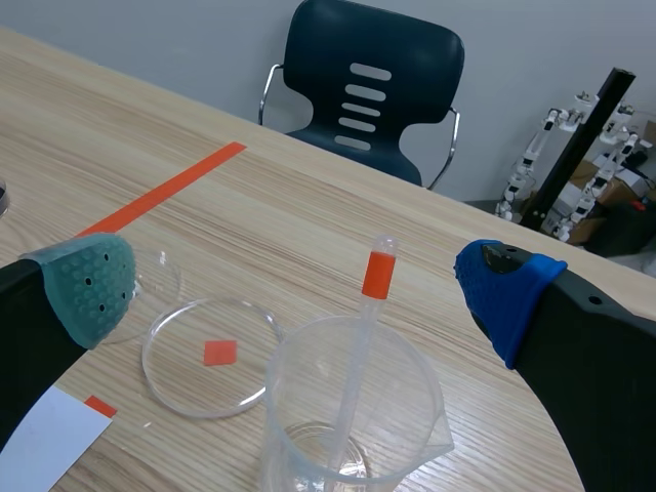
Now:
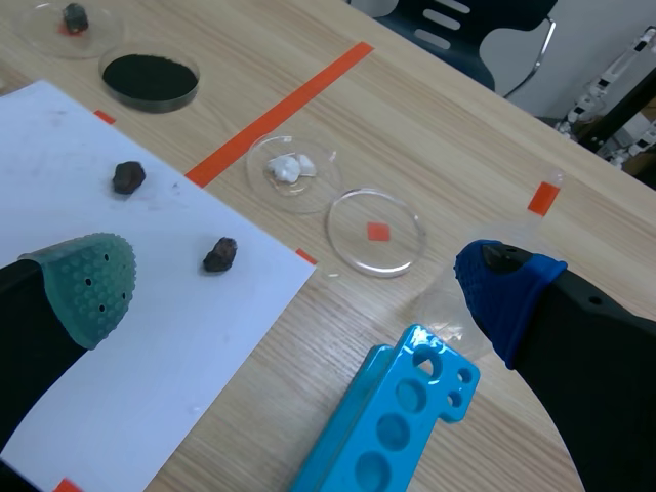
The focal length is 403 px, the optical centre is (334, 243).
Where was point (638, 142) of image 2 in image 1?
[576, 210]
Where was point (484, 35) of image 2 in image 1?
[400, 133]
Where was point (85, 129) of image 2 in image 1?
out of view
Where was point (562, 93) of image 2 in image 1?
[493, 176]
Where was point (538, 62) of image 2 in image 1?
[452, 148]
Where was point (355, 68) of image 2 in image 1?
[220, 167]
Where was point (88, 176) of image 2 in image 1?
out of view
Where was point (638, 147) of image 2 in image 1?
[578, 214]
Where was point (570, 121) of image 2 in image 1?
[508, 200]
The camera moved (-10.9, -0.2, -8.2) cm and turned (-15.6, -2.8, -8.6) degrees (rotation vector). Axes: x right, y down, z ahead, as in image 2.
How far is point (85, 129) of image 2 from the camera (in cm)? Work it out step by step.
In image 1: out of view, so can't triangulate
Depth ≈ 33.9 cm
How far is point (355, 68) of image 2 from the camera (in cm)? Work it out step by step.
In image 1: (220, 167)
Lens distortion: small
Without the rotation = (220, 167) rotated by (15.6, 2.8, 8.6) degrees = (253, 29)
Parallax in x = 253 − 355 = -102 px
Pixels from centre = 253 − 334 = -81 px
Depth = (focal length × move right − pixels from centre × move ahead) ÷ parallax = (403 × (-10.9) − (-81) × (-8.2)) ÷ (-102) = (-4392.7 − 664.2) ÷ (-102) = -5056.9 ÷ (-102) = 49.6 cm
